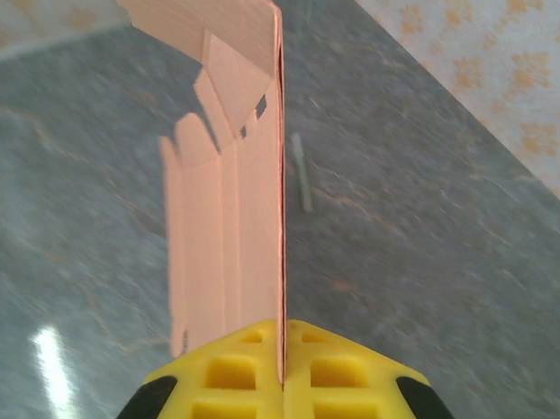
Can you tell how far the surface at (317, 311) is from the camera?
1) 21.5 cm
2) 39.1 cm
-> 2
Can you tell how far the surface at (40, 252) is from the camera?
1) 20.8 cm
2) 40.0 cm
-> 2
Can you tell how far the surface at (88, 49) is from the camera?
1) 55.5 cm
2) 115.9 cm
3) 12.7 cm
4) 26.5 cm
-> 1
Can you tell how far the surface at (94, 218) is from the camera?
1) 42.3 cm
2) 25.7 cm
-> 1
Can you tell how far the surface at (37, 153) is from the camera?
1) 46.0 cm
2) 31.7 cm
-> 1
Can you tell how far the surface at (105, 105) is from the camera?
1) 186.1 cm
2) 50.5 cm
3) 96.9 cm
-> 2
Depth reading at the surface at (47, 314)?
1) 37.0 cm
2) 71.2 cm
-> 1
